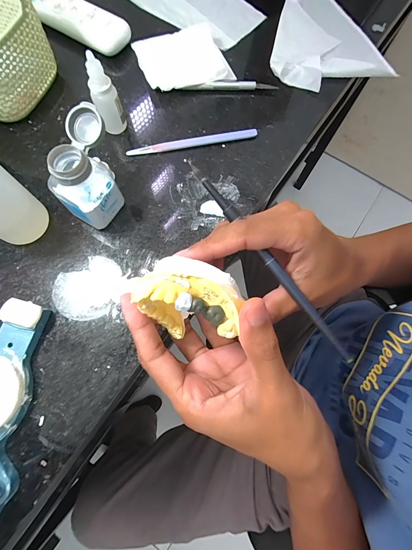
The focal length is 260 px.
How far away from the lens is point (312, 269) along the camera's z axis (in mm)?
178

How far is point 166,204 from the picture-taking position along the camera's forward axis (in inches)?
10.30

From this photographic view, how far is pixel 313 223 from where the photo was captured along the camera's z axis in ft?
0.541

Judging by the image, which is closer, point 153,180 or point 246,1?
point 153,180

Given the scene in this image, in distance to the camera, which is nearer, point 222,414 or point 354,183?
point 222,414

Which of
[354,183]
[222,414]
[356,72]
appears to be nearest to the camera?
[222,414]

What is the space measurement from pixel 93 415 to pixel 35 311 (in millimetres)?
98

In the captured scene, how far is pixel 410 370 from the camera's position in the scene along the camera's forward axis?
0.779 feet

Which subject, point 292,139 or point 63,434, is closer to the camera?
point 63,434

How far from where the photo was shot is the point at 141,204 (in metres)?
0.261

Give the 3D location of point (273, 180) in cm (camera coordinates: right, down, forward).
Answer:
(7.1, -9.8, 27.2)

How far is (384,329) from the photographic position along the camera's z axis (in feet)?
0.940

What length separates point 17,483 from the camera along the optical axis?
7.57 inches

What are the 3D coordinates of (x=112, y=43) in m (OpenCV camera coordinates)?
(-0.108, -0.267, 0.300)

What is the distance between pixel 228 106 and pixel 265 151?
2.78 inches

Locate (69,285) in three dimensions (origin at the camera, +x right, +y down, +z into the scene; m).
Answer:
(-0.124, 0.009, 0.236)

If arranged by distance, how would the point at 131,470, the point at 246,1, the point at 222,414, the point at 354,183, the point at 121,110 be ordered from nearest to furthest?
the point at 222,414 → the point at 121,110 → the point at 246,1 → the point at 131,470 → the point at 354,183

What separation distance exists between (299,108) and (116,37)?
22.7 cm

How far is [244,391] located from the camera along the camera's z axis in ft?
0.507

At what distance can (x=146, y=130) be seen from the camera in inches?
11.21

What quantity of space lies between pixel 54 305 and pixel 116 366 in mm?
78

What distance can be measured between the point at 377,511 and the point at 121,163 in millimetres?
395

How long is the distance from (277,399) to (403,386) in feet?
0.546
